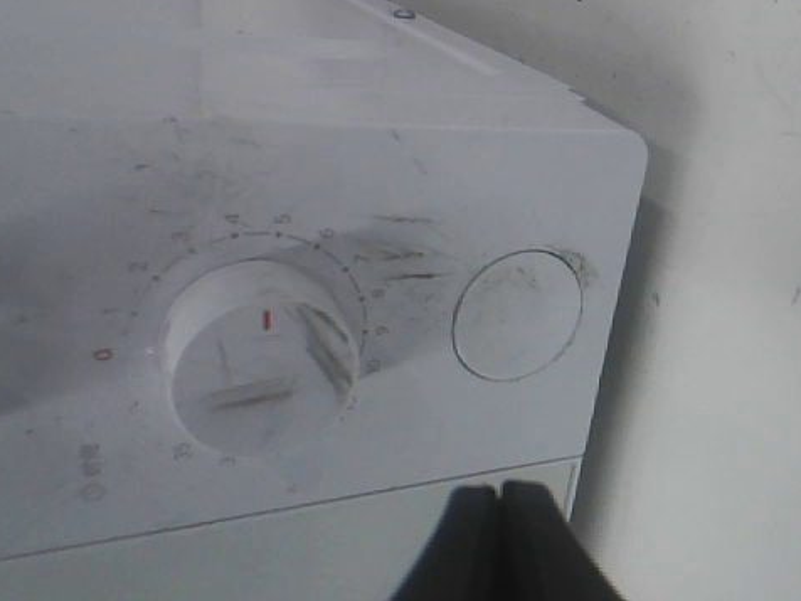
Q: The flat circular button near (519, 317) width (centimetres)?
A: 3 cm
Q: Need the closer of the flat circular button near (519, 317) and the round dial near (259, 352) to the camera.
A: the round dial
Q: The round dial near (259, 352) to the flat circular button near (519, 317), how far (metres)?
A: 0.07 m
